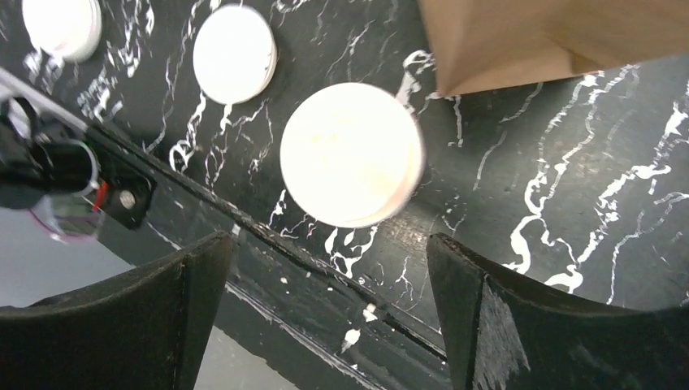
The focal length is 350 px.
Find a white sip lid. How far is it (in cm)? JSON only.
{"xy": [353, 156], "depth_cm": 20.9}
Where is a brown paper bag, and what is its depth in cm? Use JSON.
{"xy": [601, 30], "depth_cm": 18.0}
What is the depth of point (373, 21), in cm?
31.4
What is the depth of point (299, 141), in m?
0.22
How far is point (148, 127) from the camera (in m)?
0.40
